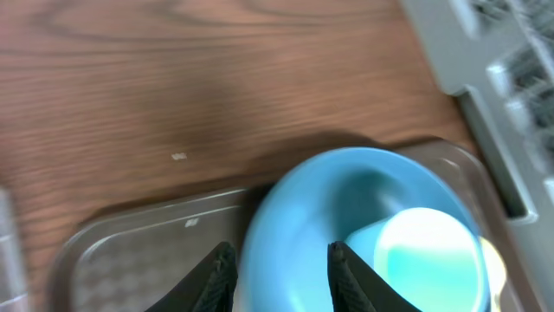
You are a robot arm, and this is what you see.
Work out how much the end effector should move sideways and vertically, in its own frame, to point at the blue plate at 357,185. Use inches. 3.0 to the right, then 2.8 down
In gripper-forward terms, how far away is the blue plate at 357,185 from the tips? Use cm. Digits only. 16.0
